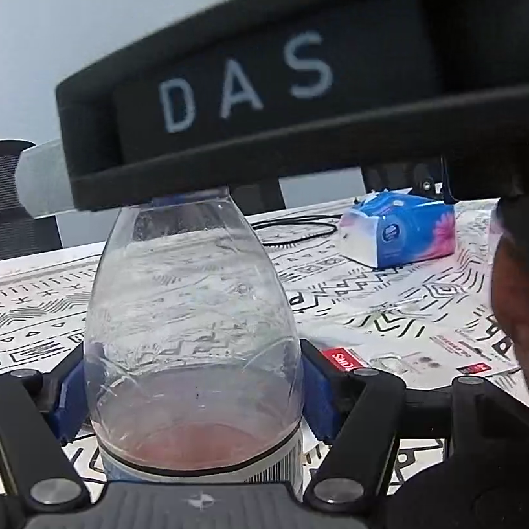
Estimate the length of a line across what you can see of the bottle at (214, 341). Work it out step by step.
True span ≈ 5.5 cm
Edge pixels: (84, 341), (298, 341)
Apparent span = 298 − 84 = 214 px
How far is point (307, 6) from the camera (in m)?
0.048
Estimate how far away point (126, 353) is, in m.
0.113
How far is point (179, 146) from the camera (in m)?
0.061
